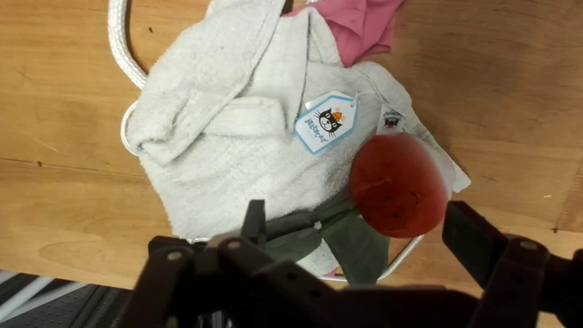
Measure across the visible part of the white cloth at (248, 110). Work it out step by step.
Real size ≈ 19.2 cm
Opposite edges: (139, 156), (363, 62)
Size in the image = sqrt((363 - 139)^2 + (156 - 62)^2) = 243 px
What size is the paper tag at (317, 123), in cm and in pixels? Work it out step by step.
Real size ≈ 4.9 cm
Opposite edges: (298, 136), (352, 102)
Size in the image = sqrt((352 - 298)^2 + (136 - 102)^2) = 64 px
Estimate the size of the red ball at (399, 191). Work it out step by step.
Real size ≈ 7.8 cm
Opposite edges: (370, 139), (423, 233)
Size in the image = sqrt((423 - 370)^2 + (233 - 139)^2) = 108 px
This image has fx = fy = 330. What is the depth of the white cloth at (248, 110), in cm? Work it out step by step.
Depth = focal length * real size / size in the image = 330 * 19.2 / 243 = 26.1 cm
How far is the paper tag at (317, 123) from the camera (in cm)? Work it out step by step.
Depth = focal length * real size / size in the image = 330 * 4.9 / 64 = 25.3 cm
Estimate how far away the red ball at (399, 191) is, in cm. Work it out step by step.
Depth = focal length * real size / size in the image = 330 * 7.8 / 108 = 23.8 cm
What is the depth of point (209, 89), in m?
0.25
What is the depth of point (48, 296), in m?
1.02
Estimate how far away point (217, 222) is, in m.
0.27
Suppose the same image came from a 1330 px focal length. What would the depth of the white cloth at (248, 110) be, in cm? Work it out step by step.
Depth = focal length * real size / size in the image = 1330 * 19.2 / 243 = 105.1 cm
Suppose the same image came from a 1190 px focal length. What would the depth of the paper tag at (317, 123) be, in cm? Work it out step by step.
Depth = focal length * real size / size in the image = 1190 * 4.9 / 64 = 91.1 cm
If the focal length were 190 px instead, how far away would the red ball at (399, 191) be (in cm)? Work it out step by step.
Depth = focal length * real size / size in the image = 190 * 7.8 / 108 = 13.7 cm
